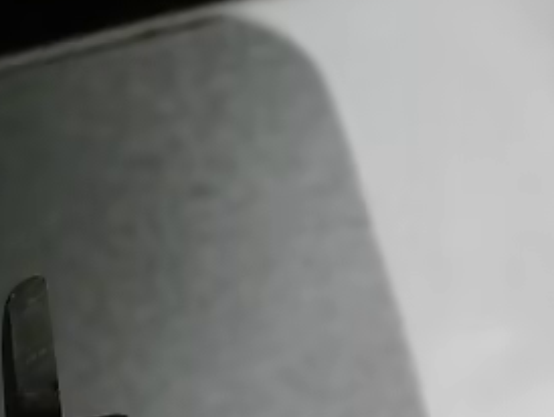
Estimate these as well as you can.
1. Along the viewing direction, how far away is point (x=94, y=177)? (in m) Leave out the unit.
0.254
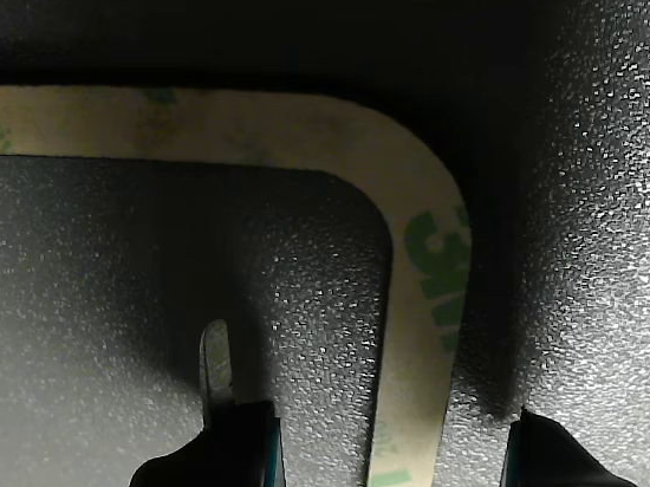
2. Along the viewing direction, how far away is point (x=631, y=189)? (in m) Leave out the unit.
0.108
